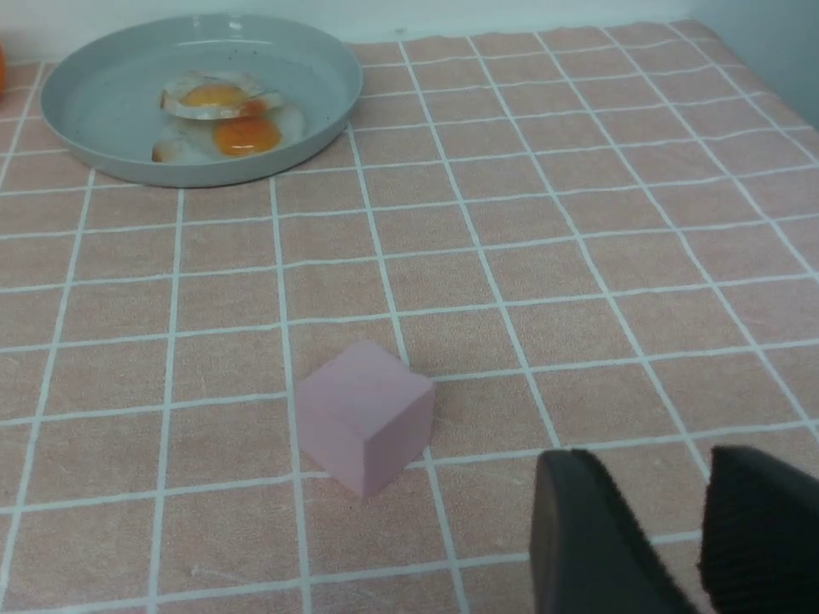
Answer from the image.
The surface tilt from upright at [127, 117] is 90 deg.
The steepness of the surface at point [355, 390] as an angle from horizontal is 1 deg.
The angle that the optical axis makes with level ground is 43 deg.
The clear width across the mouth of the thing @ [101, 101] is 6.8 inches.
